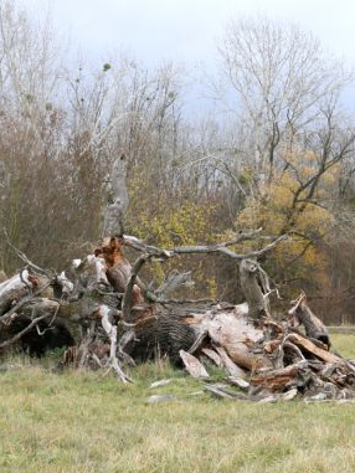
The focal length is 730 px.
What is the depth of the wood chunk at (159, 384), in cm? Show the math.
Edge pixels: (148, 386), (171, 380)
Physical size ≈ 35.1 cm
Size in the image = √((171 − 148)² + (386 − 380)²) = 24 px
Distance = focal length × physical size ÷ size in the image = 730 × 35.1 ÷ 24 = 1067.6 cm
